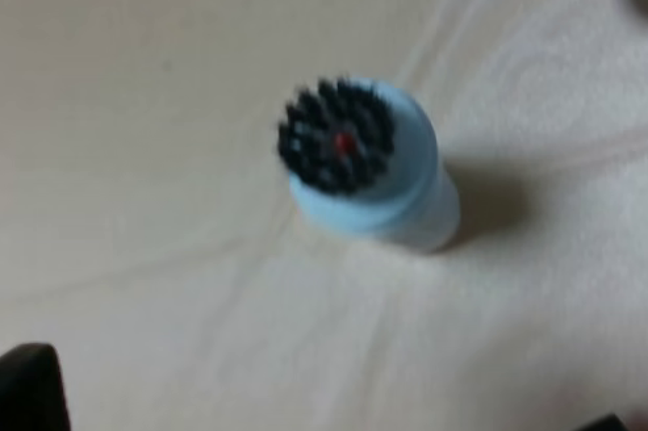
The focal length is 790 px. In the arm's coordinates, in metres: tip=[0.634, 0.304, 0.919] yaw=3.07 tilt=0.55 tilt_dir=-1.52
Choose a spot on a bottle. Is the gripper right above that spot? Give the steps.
Bottle: at (400, 201)
Going straight down, the gripper lands at: (404, 342)
Offset right in the picture ~ 0.002 m
Offset up in the picture ~ 0.038 m
Picture right, in the arm's axes = (cos(yaw), sin(yaw)) = (cos(3.07), sin(3.07)) = (-0.997, 0.072)
Picture up, in the arm's axes = (-sin(yaw), cos(yaw)) = (-0.072, -0.997)
Move = offset right * picture right + offset up * picture up = 0.002 * (-0.997, 0.072) + 0.038 * (-0.072, -0.997) = (-0.005, -0.038) m
Goal = tip + move = (0.634, 0.304) + (-0.005, -0.038) = (0.629, 0.266) m
Length of the move = sqrt((-0.005)**2 + (-0.038)**2) = 0.038 m
Lined up (within 0.02 m)? 0.038 >= 0.02, so no
